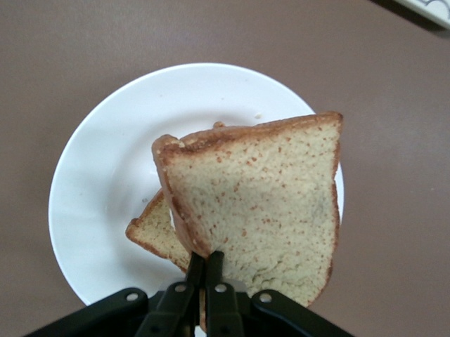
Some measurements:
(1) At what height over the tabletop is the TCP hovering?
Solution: About 8.1 centimetres.
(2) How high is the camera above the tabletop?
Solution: About 23.0 centimetres.
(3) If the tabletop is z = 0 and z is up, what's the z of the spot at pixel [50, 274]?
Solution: About 0.0 centimetres.
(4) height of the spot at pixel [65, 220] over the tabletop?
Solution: About 3.0 centimetres.
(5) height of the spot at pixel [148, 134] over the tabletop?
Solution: About 1.7 centimetres.
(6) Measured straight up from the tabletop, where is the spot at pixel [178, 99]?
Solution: About 2.3 centimetres.
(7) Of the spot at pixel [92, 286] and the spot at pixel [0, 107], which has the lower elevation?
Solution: The spot at pixel [0, 107].
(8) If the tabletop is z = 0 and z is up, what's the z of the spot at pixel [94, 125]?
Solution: About 3.1 centimetres.
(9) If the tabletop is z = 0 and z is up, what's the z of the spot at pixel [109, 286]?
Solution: About 2.6 centimetres.
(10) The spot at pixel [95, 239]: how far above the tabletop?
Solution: About 2.2 centimetres.
